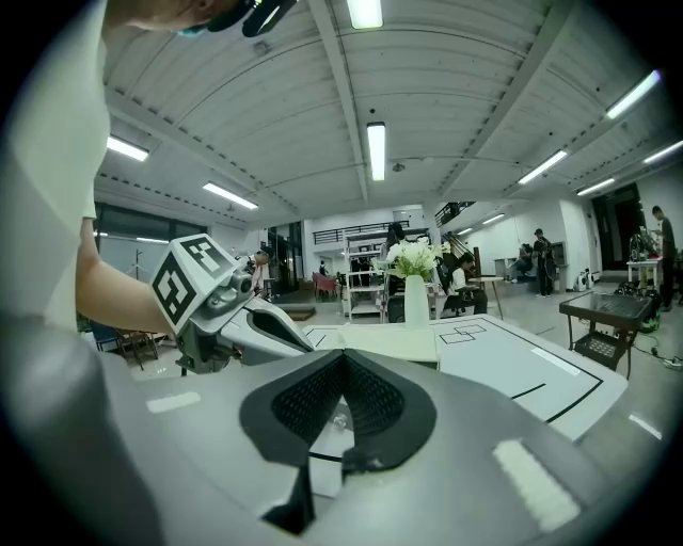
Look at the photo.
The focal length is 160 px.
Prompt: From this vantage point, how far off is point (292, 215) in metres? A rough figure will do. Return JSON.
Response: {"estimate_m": 4.1}

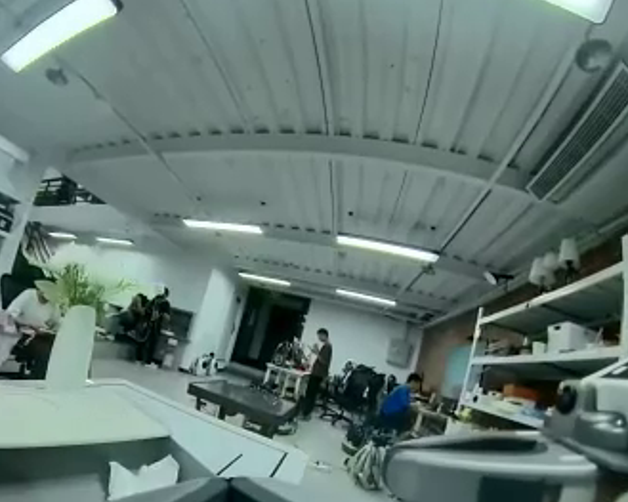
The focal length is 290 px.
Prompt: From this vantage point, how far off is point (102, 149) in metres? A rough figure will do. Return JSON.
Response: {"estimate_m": 3.0}

